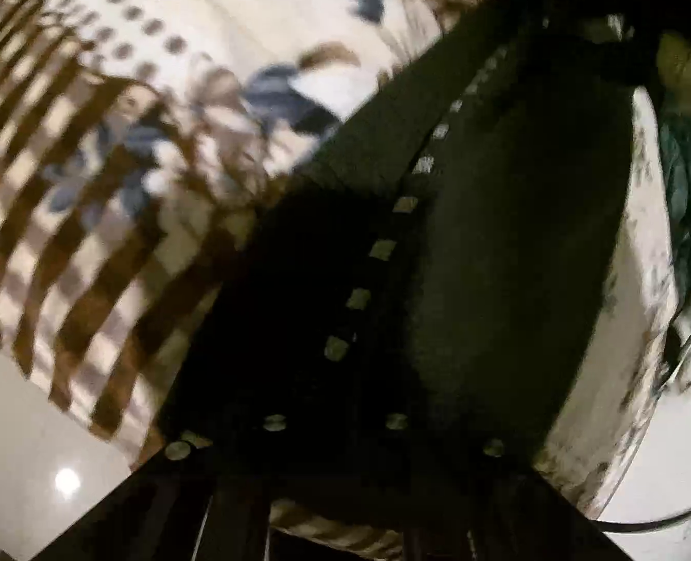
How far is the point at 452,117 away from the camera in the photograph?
134 millimetres

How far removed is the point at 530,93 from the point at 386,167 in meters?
0.12

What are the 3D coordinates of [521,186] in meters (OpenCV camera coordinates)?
(0.087, -0.046, 0.133)

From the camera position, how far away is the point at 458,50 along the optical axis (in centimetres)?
13.6

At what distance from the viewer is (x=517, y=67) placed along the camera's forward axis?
14.4cm

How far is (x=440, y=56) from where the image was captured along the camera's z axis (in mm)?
133

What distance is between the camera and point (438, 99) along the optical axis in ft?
0.44

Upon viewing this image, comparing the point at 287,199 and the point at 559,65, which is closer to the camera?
the point at 287,199

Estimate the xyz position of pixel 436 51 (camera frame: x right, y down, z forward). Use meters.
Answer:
(0.051, -0.123, 0.133)

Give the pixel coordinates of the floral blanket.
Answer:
[236,4]

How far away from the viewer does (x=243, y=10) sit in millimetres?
97

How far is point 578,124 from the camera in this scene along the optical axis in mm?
144

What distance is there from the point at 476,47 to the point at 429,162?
10.0 cm

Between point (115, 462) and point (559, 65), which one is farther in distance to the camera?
point (559, 65)

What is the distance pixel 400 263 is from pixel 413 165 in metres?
0.04

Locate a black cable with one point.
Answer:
[663,525]

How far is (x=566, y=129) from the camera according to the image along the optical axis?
0.14m

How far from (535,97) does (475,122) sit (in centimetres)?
6.1
